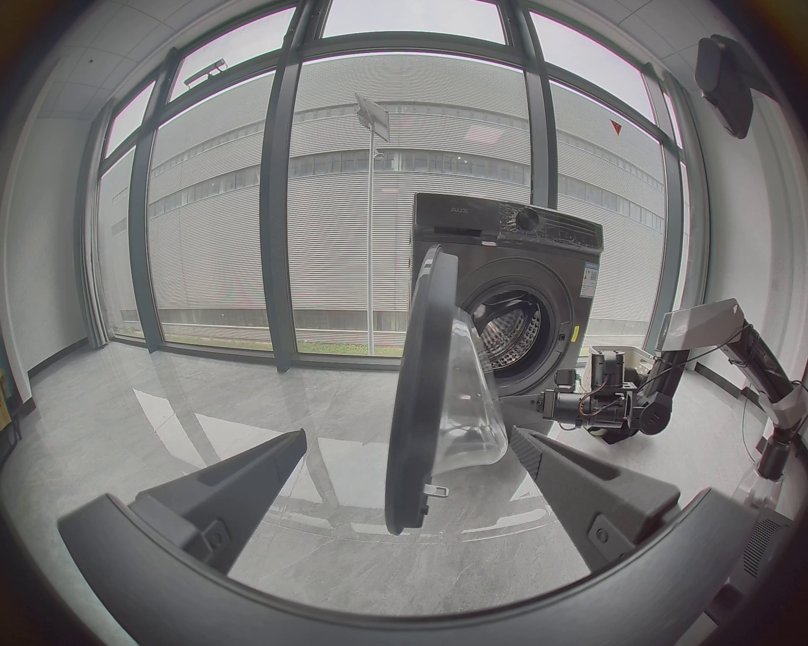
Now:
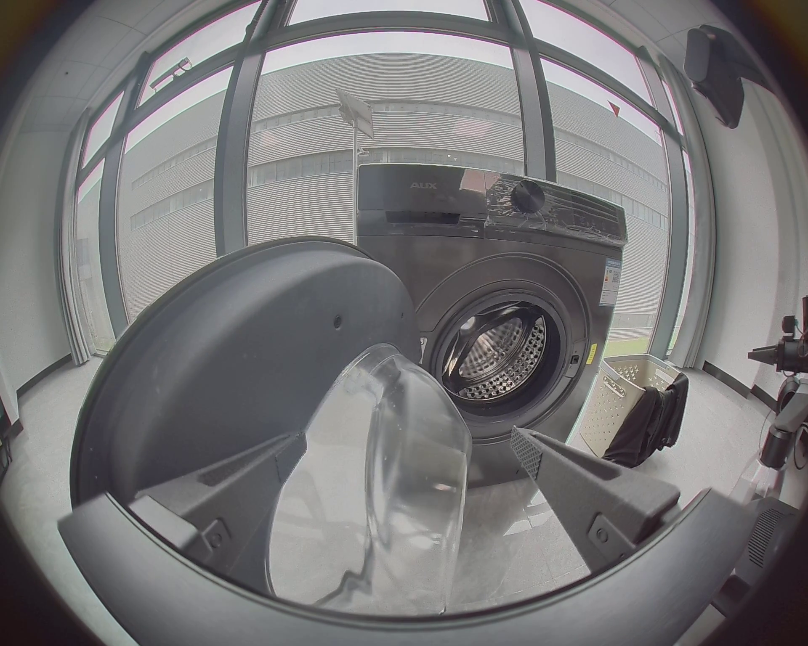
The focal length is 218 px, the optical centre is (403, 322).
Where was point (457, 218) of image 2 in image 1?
[479, 232]
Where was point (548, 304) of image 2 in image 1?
[540, 294]
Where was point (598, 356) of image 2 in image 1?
[581, 336]
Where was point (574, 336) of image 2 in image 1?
[561, 319]
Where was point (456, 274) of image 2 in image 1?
[477, 270]
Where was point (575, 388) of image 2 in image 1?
[563, 360]
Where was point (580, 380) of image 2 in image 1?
[567, 354]
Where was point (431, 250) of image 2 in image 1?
[461, 253]
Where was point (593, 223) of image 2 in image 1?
[574, 237]
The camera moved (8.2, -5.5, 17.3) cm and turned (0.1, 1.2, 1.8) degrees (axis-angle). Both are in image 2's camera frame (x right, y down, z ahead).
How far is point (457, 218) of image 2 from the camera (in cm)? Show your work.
In image 1: (479, 232)
Lens distortion: too large to triangulate
Depth ≈ 32.7 cm
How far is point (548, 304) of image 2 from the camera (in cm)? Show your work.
In image 1: (540, 294)
Lens distortion: too large to triangulate
Depth ≈ 38.8 cm
